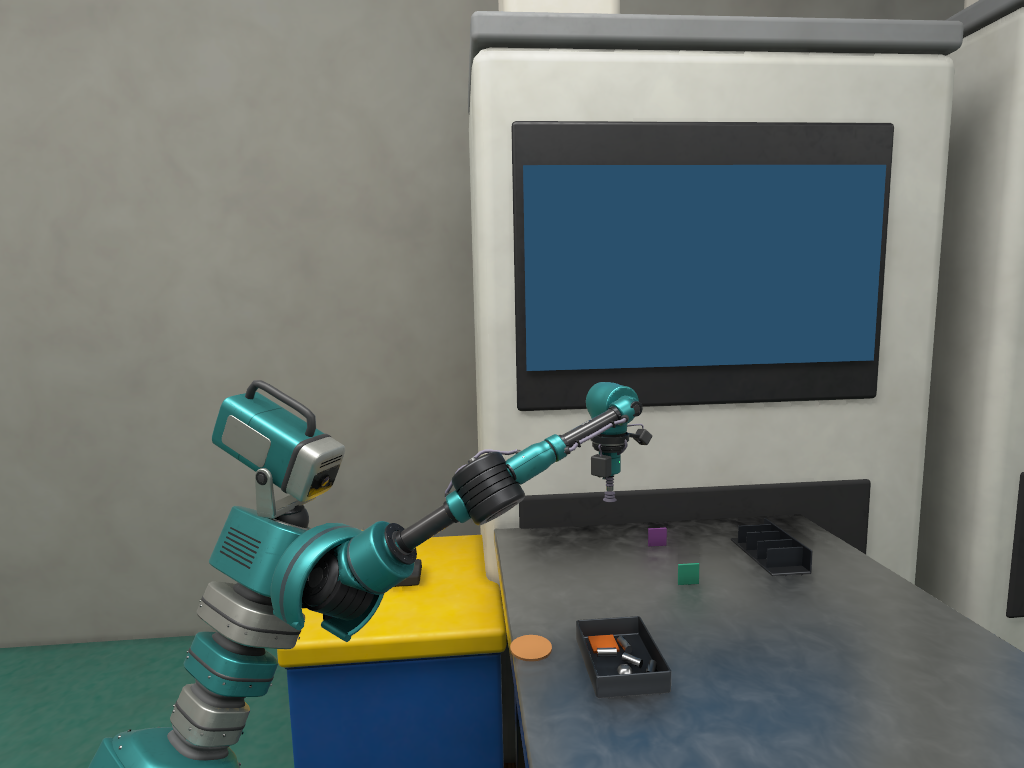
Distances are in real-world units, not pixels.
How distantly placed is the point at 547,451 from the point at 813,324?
1.177 meters

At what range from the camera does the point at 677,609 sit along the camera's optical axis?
4.144ft

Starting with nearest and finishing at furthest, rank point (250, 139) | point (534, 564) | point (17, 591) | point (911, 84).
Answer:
point (534, 564)
point (911, 84)
point (250, 139)
point (17, 591)

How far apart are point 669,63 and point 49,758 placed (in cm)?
297.8

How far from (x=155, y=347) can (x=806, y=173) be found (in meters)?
2.587

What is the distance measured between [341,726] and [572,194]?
1535 millimetres

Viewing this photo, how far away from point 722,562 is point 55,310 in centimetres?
278.7

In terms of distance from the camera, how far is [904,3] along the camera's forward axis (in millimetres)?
2633

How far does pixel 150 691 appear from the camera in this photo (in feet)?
7.699

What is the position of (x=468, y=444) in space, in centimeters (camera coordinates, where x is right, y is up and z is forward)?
(-20.3, -28.2, 273.3)

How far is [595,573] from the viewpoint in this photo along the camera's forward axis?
1.438 meters

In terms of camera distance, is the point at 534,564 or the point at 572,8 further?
the point at 572,8

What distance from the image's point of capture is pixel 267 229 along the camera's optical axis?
8.296 ft

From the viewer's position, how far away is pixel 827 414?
5.826 ft

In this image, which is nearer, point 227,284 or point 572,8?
point 572,8

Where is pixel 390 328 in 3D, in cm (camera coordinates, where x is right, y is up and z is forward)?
(-54.6, 24.9, 263.0)

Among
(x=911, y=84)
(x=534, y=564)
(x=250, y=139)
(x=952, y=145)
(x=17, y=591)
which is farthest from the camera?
(x=17, y=591)

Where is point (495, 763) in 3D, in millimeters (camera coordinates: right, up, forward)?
(-44, -1018, 1571)

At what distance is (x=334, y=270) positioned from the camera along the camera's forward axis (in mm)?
2576

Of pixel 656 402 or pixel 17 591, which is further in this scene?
pixel 17 591

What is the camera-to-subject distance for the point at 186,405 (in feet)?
8.526

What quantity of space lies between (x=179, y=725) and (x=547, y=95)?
1.615 m

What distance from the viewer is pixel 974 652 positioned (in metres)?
1.090
